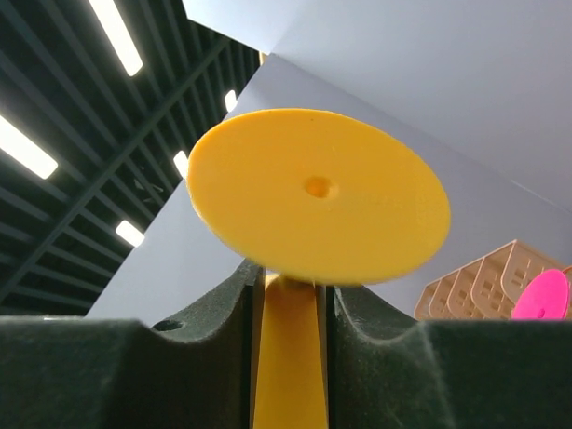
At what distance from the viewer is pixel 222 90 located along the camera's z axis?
310.8cm

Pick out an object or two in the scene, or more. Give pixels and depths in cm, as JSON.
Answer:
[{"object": "dark beamed ceiling", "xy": [77, 120], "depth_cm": 199.1}]

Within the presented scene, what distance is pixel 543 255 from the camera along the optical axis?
1.681 feet

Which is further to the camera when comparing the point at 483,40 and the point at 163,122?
the point at 163,122

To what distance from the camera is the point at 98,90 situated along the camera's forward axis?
6.555ft

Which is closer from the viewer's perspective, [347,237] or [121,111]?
[347,237]

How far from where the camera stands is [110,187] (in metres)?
2.584

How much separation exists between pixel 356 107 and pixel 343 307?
929 mm

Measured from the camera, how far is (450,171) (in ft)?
2.968

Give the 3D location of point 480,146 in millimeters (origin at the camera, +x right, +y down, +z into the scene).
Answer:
(463, -162, 859)

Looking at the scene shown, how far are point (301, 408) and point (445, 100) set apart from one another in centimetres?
83.3

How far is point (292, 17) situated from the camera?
840 millimetres

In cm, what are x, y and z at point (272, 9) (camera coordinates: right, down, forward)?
(-3.1, -47.8, 85.2)

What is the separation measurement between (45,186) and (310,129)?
230.1 centimetres

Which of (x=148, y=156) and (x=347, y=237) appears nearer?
(x=347, y=237)

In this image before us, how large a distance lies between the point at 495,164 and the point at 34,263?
2.528 m

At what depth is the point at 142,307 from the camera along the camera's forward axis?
83.5cm

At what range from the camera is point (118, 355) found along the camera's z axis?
3.4cm
